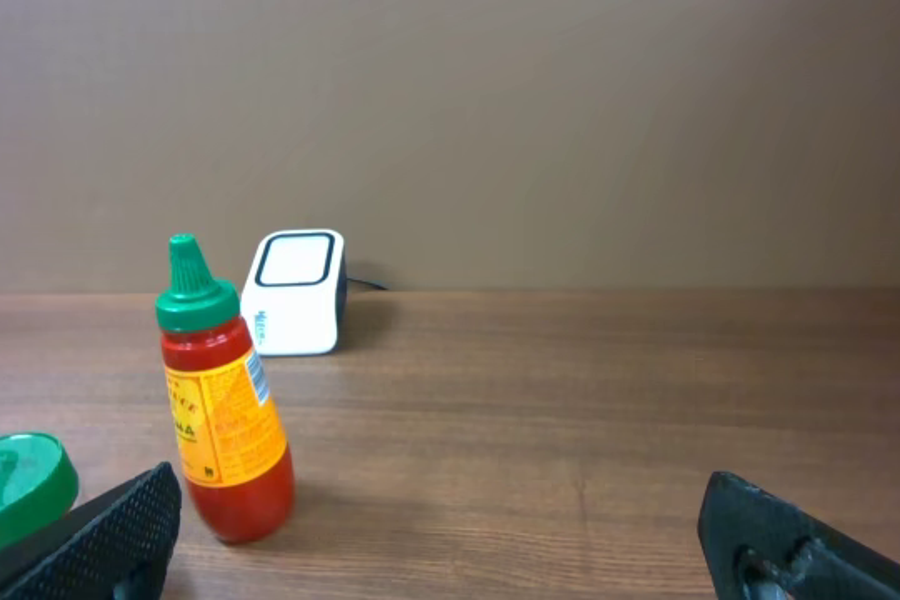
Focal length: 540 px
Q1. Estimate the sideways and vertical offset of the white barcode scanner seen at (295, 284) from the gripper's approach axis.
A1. Move the gripper 14.0 cm left and 13.0 cm down.

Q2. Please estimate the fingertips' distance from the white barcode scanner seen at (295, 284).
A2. Around 44.4 cm, I'd say.

